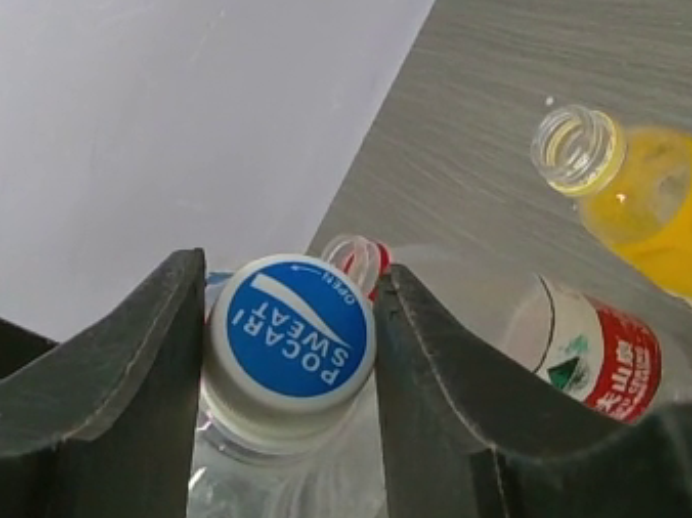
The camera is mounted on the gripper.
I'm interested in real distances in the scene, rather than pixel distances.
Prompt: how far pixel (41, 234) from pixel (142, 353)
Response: ~72.1 centimeters.

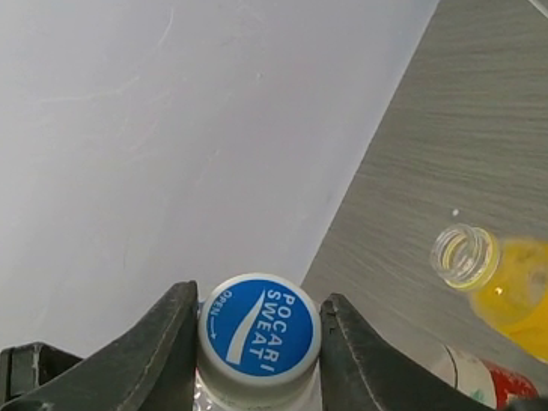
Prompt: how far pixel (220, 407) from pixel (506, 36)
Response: ~62.2 centimeters.

